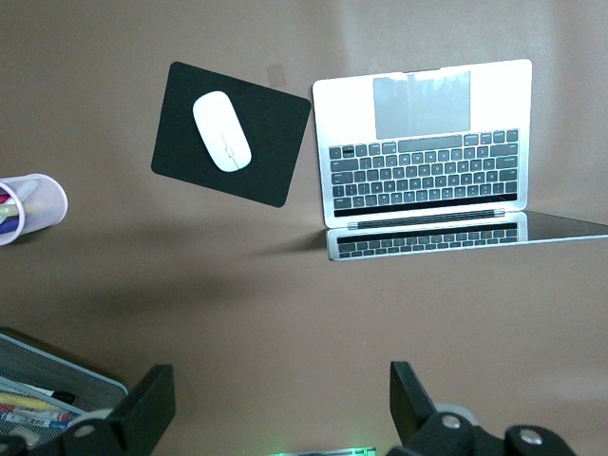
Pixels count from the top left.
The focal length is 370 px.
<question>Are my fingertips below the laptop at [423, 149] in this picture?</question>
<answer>yes</answer>
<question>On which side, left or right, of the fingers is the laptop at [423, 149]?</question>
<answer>right</answer>
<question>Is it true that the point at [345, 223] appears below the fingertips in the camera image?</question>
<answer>no</answer>
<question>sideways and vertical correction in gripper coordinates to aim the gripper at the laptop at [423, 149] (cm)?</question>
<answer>right 17.6 cm; up 14.8 cm</answer>
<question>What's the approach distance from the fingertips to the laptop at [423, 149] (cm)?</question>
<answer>37.7 cm</answer>
